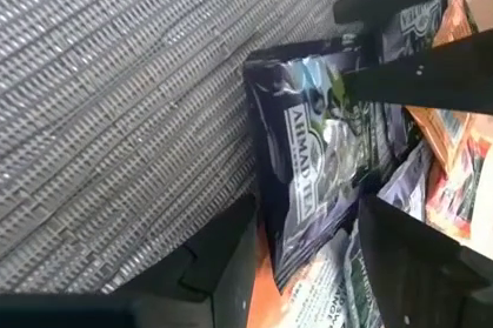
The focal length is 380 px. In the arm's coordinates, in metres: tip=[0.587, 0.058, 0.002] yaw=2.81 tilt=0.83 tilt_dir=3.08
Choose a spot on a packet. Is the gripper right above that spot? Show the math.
Packet: at (313, 131)
Spot straight below the gripper: (300, 216)
Error right in the image ≈ -0.001 m
Error up in the image ≈ 0.025 m
Image right, in the arm's axes = (cos(yaw), sin(yaw)) = (cos(2.81), sin(2.81)) = (-0.946, 0.326)
Image up, in the arm's axes = (-sin(yaw), cos(yaw)) = (-0.326, -0.946)
Move = error right · image right + error up · image up = -0.001 · (-0.946, 0.326) + 0.025 · (-0.326, -0.946) = (-0.007, -0.024) m
New position = tip + move = (0.587, 0.058) + (-0.007, -0.024) = (0.580, 0.034) m
Distance to move = √((-0.007)² + (-0.024)²) = 0.025 m
Lined up (within 0.02 m)? 0.025 ≥ 0.02, so no
